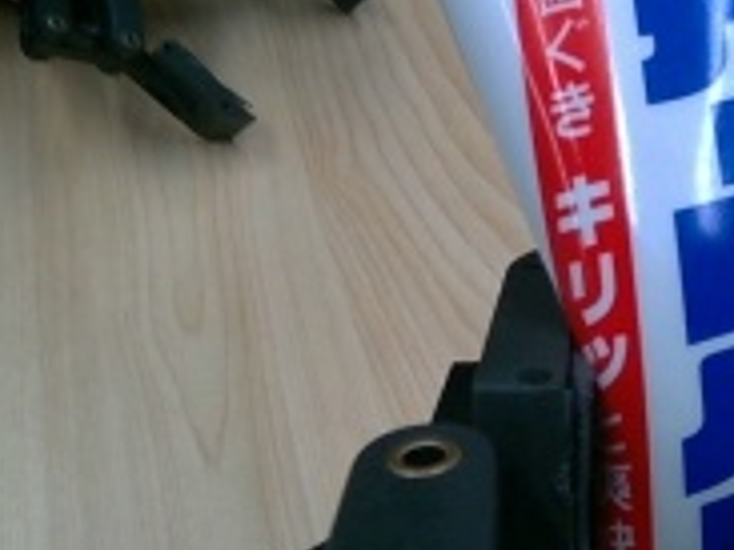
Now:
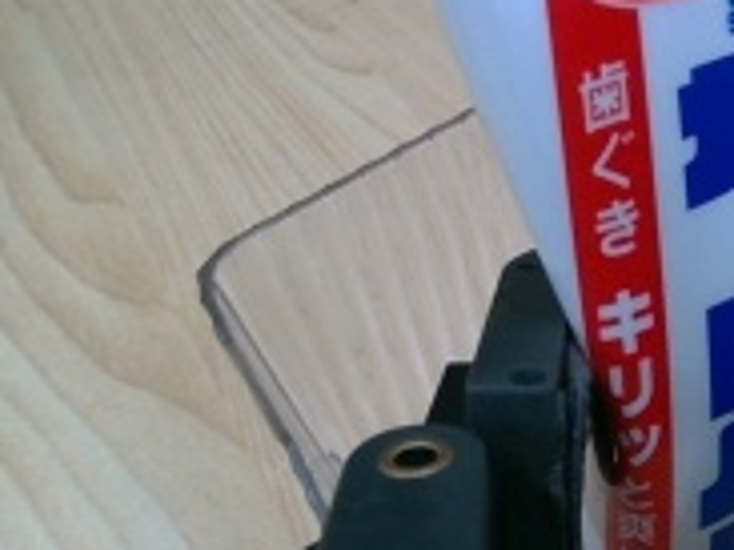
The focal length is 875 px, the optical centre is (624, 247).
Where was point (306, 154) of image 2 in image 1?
hidden
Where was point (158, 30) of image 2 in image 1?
hidden
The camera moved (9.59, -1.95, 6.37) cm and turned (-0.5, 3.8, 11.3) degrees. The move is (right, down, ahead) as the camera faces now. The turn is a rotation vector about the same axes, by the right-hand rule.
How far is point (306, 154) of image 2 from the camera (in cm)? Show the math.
Match in image 1: hidden, so can't triangulate
Depth ≈ 29.7 cm
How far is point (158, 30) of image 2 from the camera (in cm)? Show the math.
Match in image 1: hidden, so can't triangulate
Depth ≈ 34.4 cm
